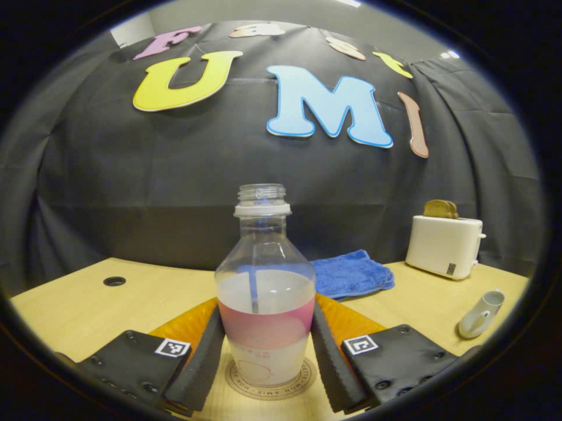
Looking through the camera, point x=328, y=285 is about 0.339 m away.
Point x=303, y=80 appears at a camera distance of 0.444 m.
The camera sees point x=137, y=155 at a depth of 0.368 m.
The camera is separated from point x=408, y=148 by 0.521 m.
